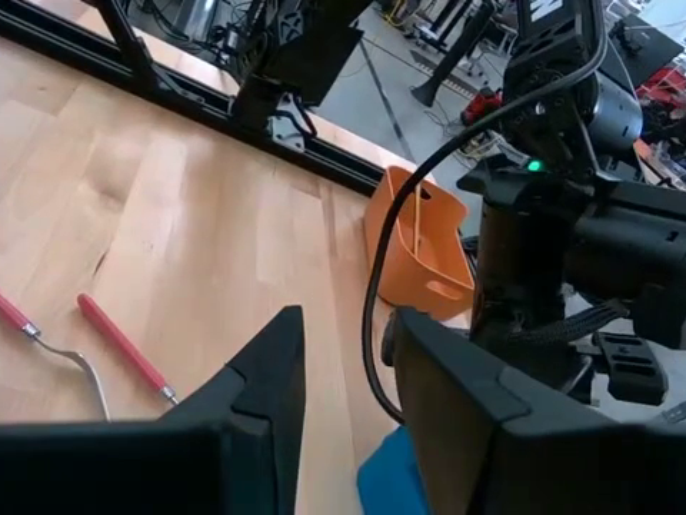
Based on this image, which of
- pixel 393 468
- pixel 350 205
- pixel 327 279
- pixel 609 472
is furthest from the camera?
pixel 350 205

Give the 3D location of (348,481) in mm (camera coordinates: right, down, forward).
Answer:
(3, 179, 373)

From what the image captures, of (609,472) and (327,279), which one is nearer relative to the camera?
(609,472)

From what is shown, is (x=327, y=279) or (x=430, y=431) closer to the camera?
(x=430, y=431)

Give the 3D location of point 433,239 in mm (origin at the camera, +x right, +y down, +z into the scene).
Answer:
(132, -27, 701)

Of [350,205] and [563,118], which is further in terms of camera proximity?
[350,205]

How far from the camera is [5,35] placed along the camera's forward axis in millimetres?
497

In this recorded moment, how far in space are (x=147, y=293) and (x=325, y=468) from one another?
8.03 inches

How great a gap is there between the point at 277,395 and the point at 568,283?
0.893 ft

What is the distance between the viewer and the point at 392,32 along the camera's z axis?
5.361m

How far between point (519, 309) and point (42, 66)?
1.834 feet

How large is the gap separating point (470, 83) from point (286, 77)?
202.53 inches

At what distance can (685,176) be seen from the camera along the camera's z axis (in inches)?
133.14

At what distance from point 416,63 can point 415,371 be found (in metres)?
5.611

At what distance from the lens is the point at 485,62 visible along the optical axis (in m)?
5.213

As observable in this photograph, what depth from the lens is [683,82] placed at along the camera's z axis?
12.199 feet

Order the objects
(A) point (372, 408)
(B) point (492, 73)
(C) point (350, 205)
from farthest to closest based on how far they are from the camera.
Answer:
(B) point (492, 73)
(C) point (350, 205)
(A) point (372, 408)

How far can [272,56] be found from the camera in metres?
0.542

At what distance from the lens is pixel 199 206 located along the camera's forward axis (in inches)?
19.35

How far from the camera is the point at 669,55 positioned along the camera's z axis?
3.630 metres

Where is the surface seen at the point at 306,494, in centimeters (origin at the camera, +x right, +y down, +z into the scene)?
(-2.8, 17.8, 34.7)

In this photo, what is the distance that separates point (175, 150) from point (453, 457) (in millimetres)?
531

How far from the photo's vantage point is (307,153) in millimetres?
669
